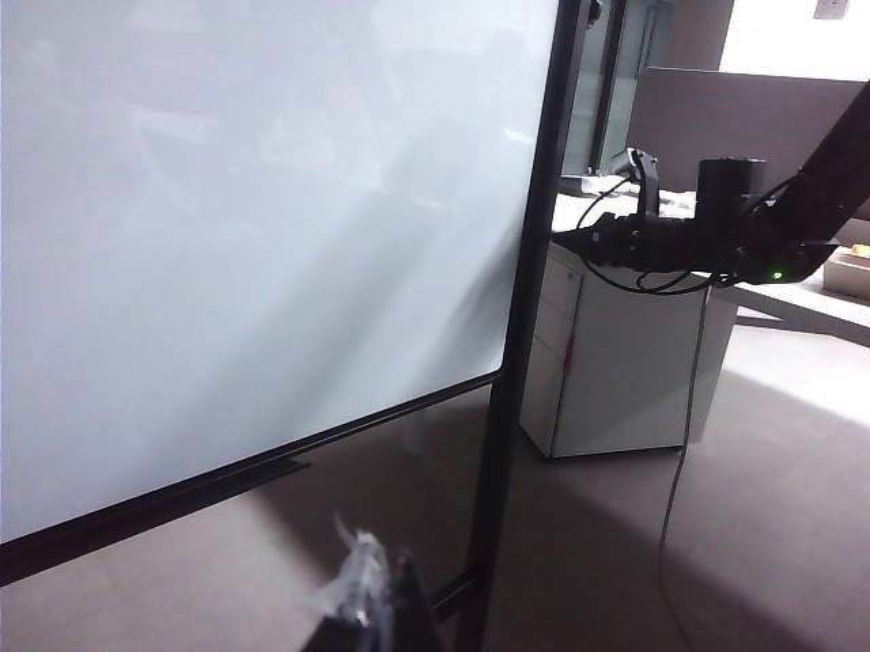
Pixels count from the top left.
how far left or right do the fingers have to go to be in line with the whiteboard @ x=264, y=196
Round it.

Left 5in.

If we only count the gripper's forward direction, how far is the whiteboard @ x=264, y=196 from the fingertips? Round it.

Approximately 16in.

